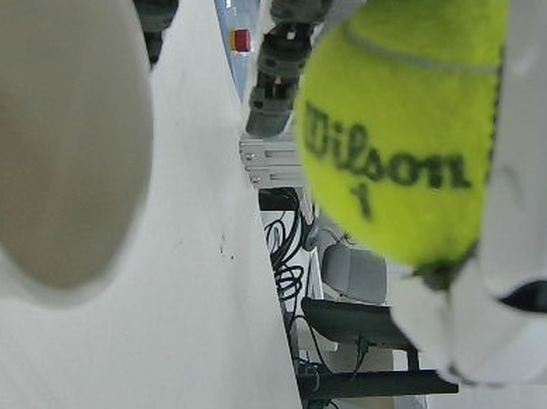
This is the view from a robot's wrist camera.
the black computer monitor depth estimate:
996 mm
